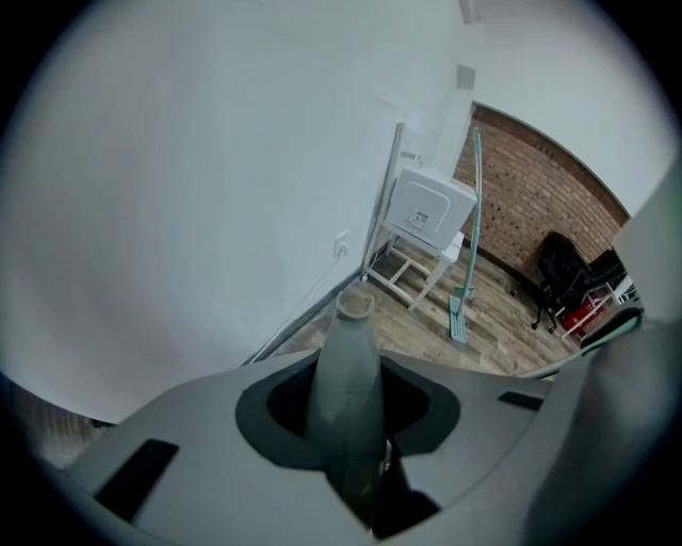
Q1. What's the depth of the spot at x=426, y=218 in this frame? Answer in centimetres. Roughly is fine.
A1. 58 centimetres.

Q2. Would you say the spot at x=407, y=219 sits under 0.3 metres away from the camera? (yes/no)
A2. No.

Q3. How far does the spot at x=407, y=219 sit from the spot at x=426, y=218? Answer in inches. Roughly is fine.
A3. 3 inches.

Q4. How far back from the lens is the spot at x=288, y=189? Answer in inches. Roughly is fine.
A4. 13 inches.

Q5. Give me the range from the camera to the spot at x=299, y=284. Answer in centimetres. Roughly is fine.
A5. 58 centimetres.

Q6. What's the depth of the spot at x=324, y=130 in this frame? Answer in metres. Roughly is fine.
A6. 0.30 metres.

